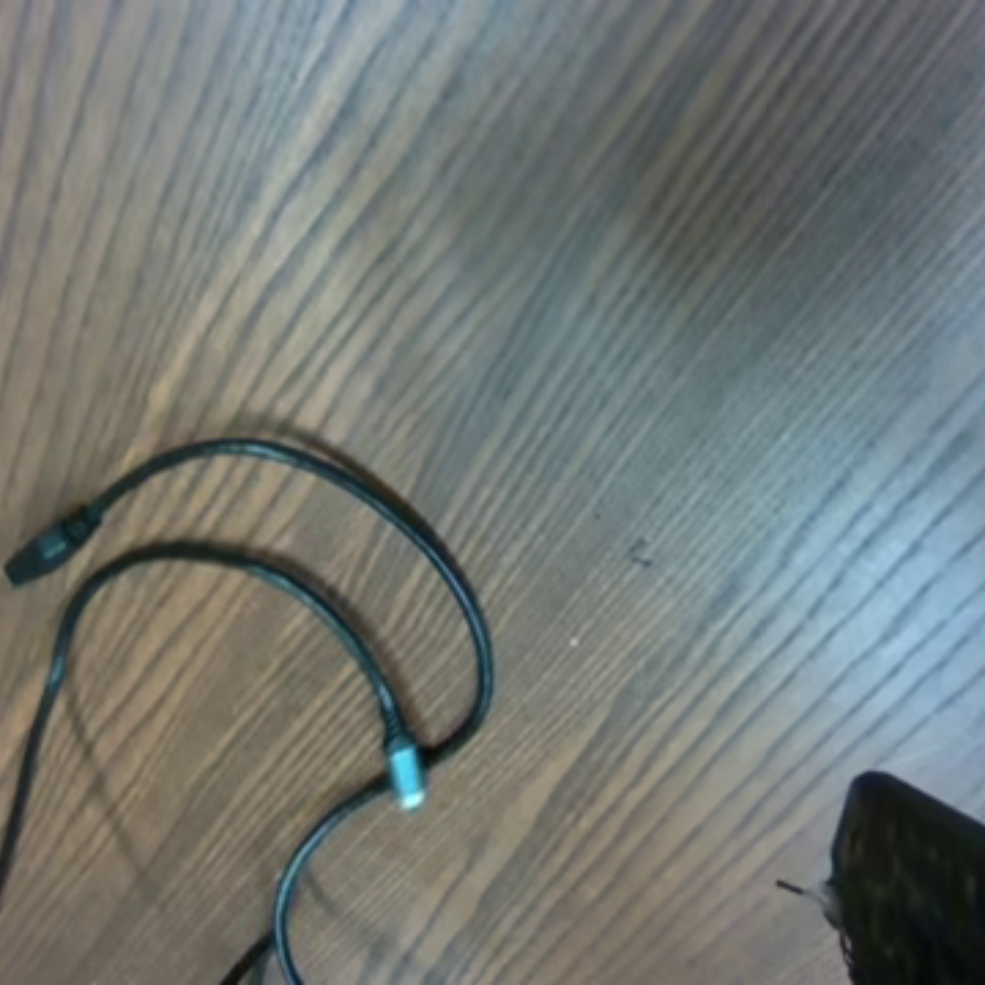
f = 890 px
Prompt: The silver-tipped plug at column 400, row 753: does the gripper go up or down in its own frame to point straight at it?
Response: down

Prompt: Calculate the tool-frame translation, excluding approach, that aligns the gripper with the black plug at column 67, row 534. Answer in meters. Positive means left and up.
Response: [0.108, -0.058]

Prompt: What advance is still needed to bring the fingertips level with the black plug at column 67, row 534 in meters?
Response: 0.175

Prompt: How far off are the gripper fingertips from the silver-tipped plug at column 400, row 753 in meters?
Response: 0.204

